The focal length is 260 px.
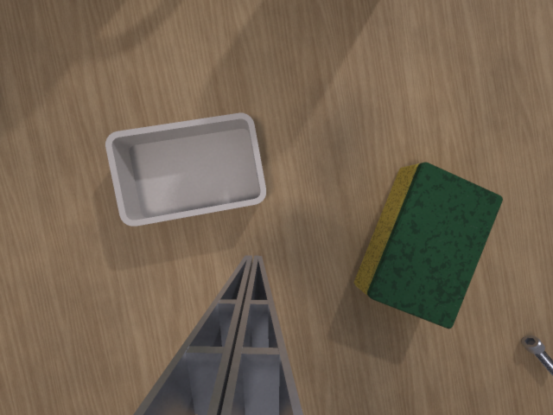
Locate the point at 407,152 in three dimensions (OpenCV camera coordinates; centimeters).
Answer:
(10.2, -4.3, 20.0)

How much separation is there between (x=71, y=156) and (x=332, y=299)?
21.5 centimetres

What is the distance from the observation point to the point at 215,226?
0.188m

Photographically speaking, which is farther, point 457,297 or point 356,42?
point 356,42

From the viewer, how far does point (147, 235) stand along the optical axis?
184 mm

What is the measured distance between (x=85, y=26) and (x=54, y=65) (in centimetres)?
3.4

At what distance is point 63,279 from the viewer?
180 mm

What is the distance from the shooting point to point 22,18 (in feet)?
0.569

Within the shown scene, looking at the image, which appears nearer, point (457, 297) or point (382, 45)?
point (457, 297)

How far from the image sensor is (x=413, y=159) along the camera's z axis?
0.201 m

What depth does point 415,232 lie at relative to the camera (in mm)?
171

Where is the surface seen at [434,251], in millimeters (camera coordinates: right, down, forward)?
(106, 29, 172)

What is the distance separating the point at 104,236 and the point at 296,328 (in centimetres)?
15.6

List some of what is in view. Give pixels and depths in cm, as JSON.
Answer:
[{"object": "sponge", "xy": [428, 243], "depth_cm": 17.2}, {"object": "bolt", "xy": [538, 350], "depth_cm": 20.1}, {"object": "tray", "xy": [186, 169], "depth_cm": 18.2}]

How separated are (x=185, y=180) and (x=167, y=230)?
3.9 centimetres

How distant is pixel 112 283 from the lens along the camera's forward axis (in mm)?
183

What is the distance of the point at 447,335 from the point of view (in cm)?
20.7
